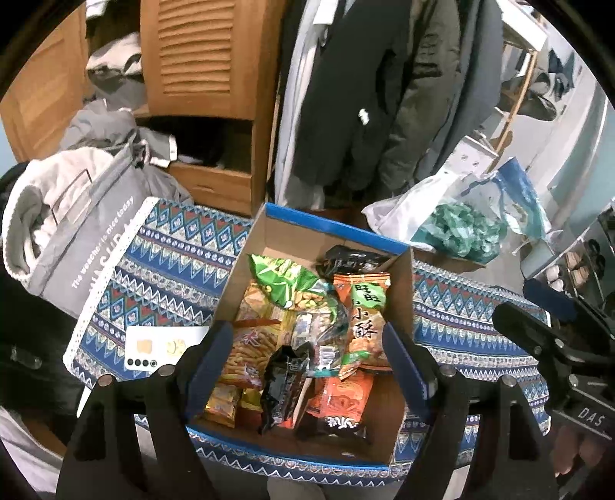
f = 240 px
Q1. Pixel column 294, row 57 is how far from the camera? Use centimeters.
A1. around 40 centimeters

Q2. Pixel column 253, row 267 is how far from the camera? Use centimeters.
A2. around 31 centimeters

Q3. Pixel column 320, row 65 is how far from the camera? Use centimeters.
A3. around 38 centimeters

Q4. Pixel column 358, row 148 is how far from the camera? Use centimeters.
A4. around 52 centimeters

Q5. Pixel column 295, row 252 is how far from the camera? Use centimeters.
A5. around 40 centimeters

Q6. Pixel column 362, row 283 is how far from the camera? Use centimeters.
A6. around 32 centimeters

